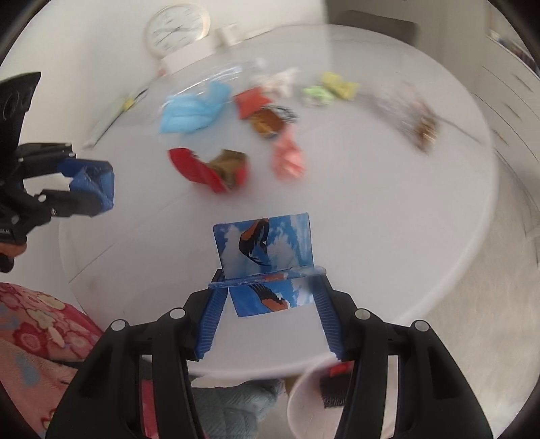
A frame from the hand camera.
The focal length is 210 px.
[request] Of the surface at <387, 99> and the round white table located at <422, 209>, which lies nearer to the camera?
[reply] round white table located at <422, 209>
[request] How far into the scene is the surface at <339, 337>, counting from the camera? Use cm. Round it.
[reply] 7
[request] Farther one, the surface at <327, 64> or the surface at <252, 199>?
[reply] surface at <327, 64>
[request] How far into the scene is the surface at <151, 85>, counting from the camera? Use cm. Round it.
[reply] 60
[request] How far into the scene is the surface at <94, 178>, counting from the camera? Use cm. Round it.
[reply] 11
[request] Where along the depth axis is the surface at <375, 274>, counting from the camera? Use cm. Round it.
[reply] 16
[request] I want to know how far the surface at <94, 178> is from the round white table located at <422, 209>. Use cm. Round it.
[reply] 30
